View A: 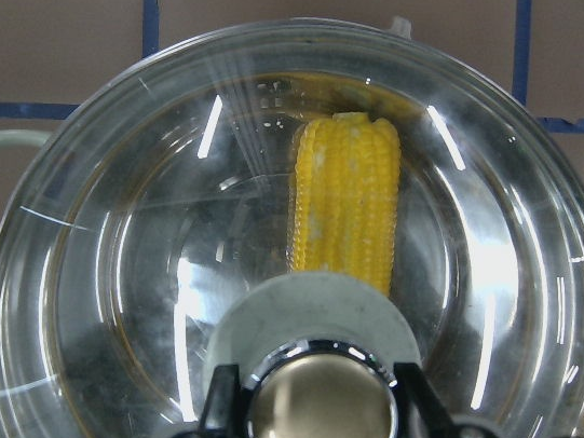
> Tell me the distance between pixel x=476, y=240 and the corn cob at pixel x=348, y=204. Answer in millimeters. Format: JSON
{"result_mm": 71}
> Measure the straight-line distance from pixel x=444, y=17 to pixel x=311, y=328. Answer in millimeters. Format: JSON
{"result_mm": 255}
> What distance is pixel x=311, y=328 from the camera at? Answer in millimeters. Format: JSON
{"result_mm": 147}
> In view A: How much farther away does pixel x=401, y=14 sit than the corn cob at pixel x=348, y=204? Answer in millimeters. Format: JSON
{"result_mm": 88}
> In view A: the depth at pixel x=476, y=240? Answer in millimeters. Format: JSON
{"result_mm": 253}
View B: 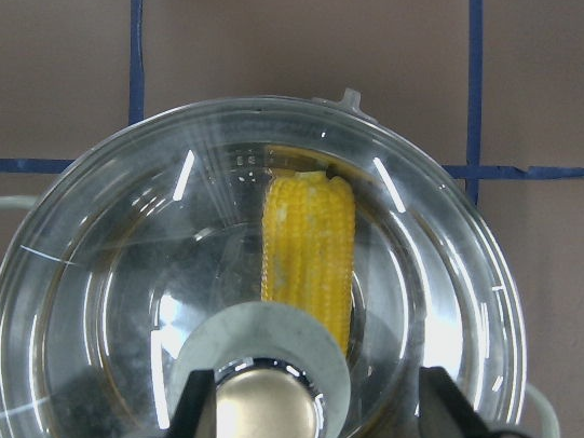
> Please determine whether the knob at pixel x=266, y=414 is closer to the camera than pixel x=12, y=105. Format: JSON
{"result": true}
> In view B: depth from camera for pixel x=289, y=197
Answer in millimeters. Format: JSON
{"result_mm": 260}
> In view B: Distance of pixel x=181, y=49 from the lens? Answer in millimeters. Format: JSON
{"result_mm": 344}
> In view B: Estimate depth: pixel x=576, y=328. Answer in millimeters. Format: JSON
{"result_mm": 374}
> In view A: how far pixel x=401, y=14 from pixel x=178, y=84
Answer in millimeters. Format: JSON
{"result_mm": 187}
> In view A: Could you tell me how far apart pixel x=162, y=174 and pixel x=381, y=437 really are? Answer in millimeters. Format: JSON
{"result_mm": 170}
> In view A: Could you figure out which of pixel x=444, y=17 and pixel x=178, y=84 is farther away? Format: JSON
{"result": "pixel x=444, y=17"}
